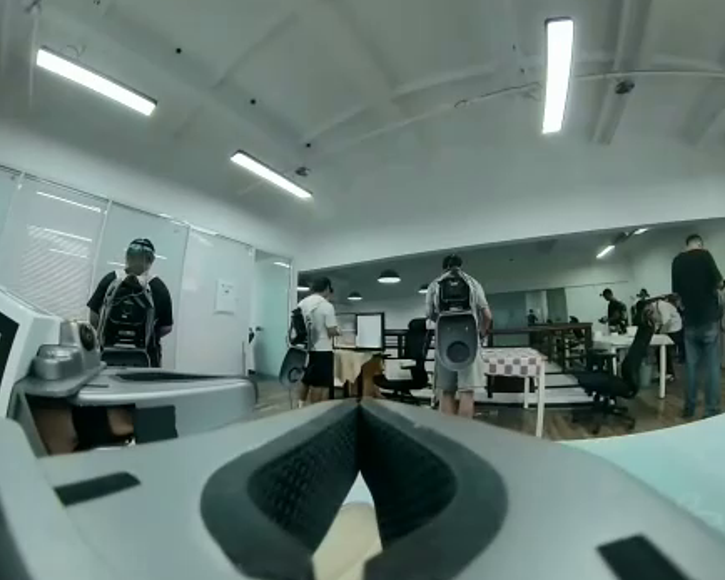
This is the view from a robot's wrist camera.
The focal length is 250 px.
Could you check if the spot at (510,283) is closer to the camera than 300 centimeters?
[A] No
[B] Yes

[A]

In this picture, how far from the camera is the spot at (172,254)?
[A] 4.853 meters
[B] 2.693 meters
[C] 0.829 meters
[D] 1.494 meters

[B]

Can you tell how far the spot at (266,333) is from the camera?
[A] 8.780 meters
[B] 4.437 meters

[B]

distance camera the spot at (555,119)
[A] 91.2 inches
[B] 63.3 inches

[B]

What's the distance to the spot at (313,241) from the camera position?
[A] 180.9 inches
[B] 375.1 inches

[A]

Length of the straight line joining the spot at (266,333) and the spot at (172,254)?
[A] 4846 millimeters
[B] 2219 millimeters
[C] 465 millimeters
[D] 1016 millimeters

[B]

